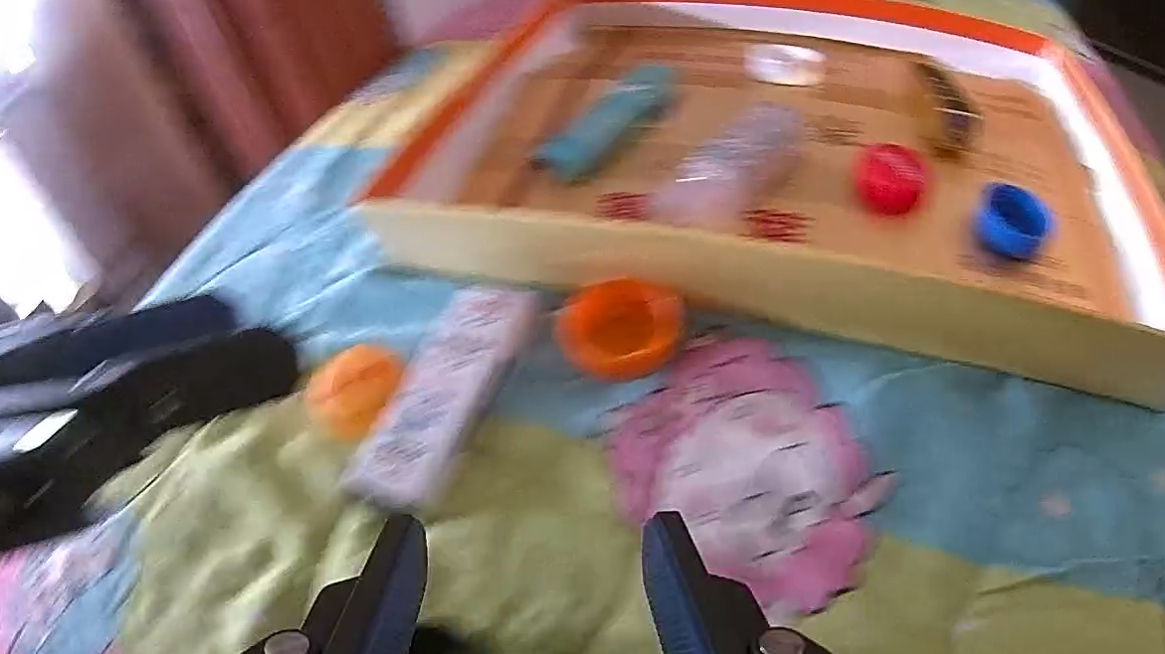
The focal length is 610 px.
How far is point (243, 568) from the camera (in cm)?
16.1
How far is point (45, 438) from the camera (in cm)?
8.0
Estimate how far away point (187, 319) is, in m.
0.16
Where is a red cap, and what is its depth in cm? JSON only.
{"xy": [890, 176], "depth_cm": 18.5}
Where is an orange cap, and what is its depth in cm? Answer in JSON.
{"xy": [620, 328], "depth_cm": 18.2}
